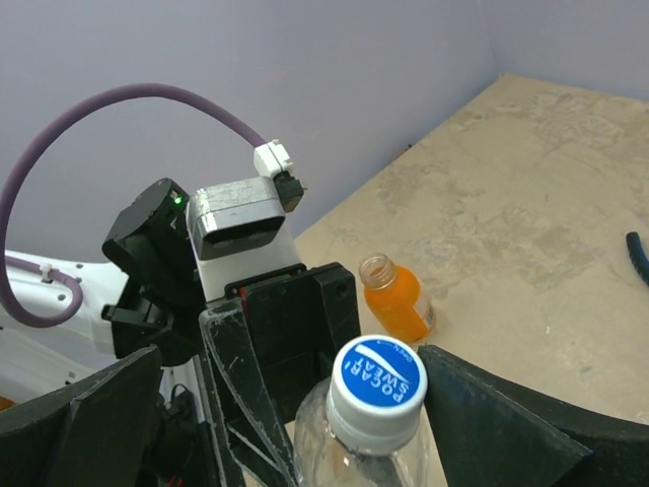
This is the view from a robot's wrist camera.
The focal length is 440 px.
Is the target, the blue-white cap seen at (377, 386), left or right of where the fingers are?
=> Right
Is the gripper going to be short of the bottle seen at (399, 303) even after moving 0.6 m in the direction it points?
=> No
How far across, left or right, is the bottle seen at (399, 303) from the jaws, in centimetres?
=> Right 12.0 cm
